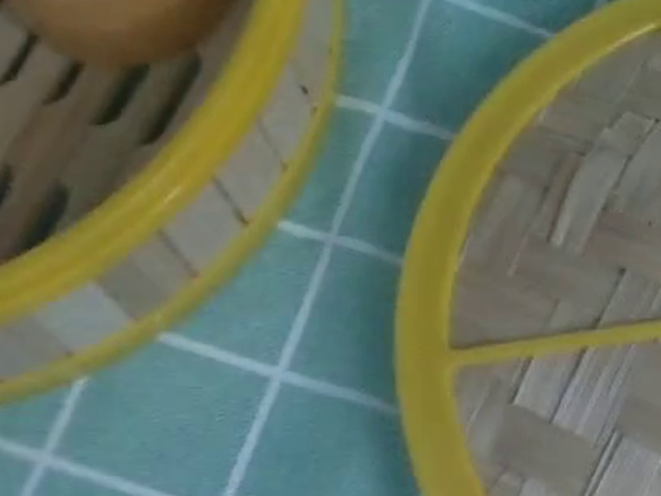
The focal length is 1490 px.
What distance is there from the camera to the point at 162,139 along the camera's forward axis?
38.3 centimetres

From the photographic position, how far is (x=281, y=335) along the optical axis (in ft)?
1.33

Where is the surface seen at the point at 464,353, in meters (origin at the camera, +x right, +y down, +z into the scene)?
(0.033, 0.027, 0.379)

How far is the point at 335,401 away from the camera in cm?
40.0

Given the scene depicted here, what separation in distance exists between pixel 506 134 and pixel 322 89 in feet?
0.17

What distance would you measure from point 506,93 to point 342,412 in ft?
0.31

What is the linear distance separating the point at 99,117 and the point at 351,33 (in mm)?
77

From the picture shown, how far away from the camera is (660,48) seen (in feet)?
1.29

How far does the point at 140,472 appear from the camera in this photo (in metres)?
0.40

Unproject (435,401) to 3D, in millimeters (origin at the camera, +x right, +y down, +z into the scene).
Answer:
(26, 38, 377)

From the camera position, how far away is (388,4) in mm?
425

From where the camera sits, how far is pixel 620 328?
37.0 cm

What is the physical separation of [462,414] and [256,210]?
7.6 centimetres

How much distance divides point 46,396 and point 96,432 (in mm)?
16

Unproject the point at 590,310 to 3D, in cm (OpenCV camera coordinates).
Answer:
(6.5, 1.6, 37.4)

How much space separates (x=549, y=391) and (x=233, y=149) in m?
0.10

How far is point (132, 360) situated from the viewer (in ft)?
1.34

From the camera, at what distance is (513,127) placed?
15.57 inches
